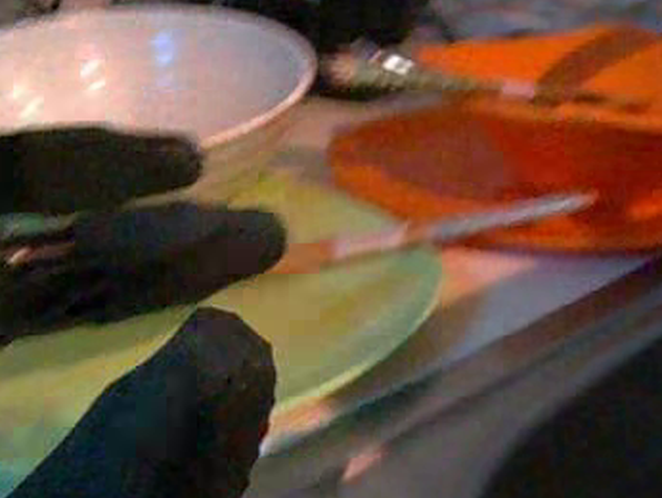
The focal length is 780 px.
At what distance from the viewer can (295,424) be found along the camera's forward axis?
23.4 centimetres

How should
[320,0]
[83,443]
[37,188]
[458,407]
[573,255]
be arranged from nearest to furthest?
[83,443]
[37,188]
[458,407]
[573,255]
[320,0]

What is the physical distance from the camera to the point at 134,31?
1.233 feet

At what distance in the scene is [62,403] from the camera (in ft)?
0.80

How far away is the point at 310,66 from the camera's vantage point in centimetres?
32.5

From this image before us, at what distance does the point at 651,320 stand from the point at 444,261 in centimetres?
8.9

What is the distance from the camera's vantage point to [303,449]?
0.22 meters

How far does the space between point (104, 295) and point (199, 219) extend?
31mm

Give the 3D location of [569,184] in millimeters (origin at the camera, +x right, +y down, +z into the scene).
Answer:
(113, -30, 355)

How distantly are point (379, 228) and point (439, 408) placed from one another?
10.0cm

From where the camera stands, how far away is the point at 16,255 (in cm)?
18.7

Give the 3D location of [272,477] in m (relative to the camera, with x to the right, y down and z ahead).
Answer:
(-0.016, 0.064, 0.214)

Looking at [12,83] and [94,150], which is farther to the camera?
[12,83]

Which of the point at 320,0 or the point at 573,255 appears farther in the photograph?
the point at 320,0

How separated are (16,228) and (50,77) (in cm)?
19.7

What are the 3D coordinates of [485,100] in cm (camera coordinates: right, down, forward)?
(6.8, -6.5, 33.6)

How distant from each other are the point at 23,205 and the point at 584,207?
0.832 ft

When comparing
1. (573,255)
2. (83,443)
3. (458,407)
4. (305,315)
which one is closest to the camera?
(83,443)

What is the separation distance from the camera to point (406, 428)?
0.23m

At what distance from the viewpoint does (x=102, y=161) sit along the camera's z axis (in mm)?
189

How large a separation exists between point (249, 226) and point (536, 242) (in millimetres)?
158

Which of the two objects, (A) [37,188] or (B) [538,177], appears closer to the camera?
(A) [37,188]

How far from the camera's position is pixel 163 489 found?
0.07 m
